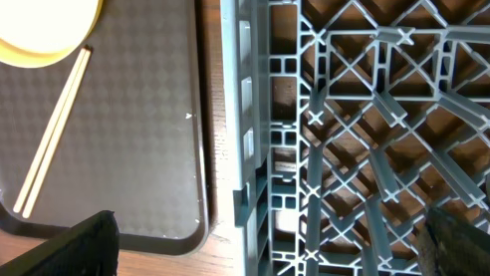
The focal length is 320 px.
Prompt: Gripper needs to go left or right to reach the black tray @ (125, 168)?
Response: left

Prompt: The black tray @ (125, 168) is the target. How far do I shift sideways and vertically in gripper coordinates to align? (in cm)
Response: left by 15.6 cm, then down by 13.0 cm

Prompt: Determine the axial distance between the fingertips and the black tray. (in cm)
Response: 23.3 cm

